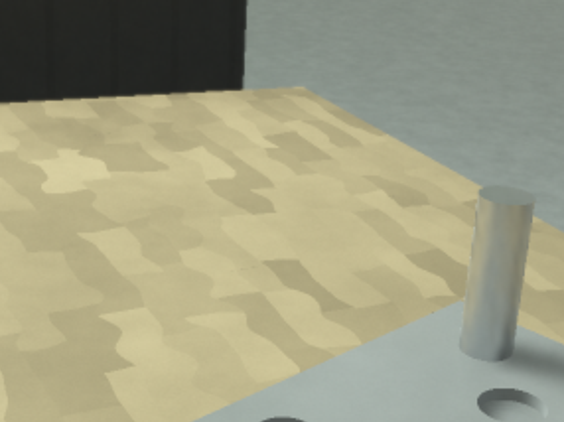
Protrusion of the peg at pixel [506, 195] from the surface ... 4.7 cm
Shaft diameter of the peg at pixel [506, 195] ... 1.5 cm
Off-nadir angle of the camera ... 69°
